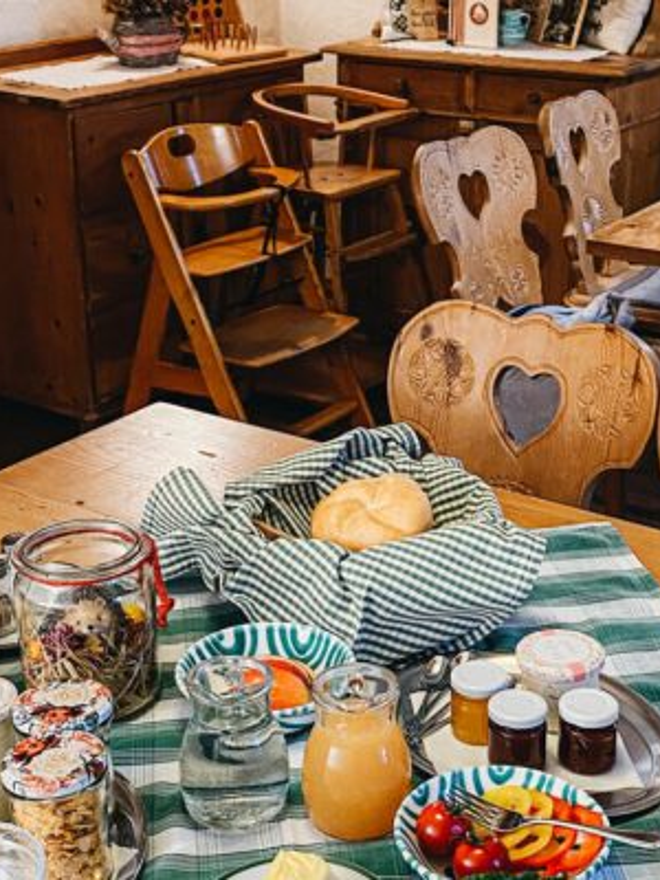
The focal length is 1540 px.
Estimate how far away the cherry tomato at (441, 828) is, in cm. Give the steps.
Edge pixels: (441, 801), (441, 855)
True size ≈ 4.0 cm
Size in the image = 855 − 801 = 54 px
Depth = focal length × true size ÷ size in the image = 1540 × 4.0 ÷ 54 = 114.1 cm
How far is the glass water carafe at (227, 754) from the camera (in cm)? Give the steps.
Edge pixels: (226, 656), (238, 830)
True size ≈ 13.4 cm
Size in the image = √((238 − 226)² + (830 − 656)²) = 174 px
Depth = focal length × true size ÷ size in the image = 1540 × 13.4 ÷ 174 = 118.6 cm
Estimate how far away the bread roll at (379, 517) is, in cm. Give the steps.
Edge pixels: (309, 528), (430, 500)
True size ≈ 12.1 cm
Size in the image = √((430 − 309)² + (528 − 500)²) = 124 px
Depth = focal length × true size ÷ size in the image = 1540 × 12.1 ÷ 124 = 150.3 cm
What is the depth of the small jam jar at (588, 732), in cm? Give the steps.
Edge pixels: (588, 687), (589, 776)
True size ≈ 7.1 cm
Size in the image = √((589 − 588)² + (776 − 687)²) = 89 px
Depth = focal length × true size ÷ size in the image = 1540 × 7.1 ÷ 89 = 122.9 cm
